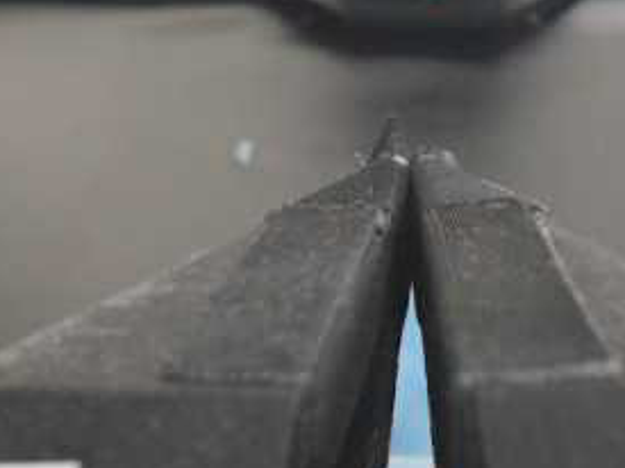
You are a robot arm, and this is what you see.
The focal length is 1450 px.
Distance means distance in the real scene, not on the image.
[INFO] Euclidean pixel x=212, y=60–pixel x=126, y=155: 100 mm.
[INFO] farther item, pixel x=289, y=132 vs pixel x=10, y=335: Pixel x=289, y=132.
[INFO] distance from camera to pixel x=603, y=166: 659 mm.
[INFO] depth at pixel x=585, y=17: 788 mm.
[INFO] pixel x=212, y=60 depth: 758 mm.
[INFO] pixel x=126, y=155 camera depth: 682 mm.
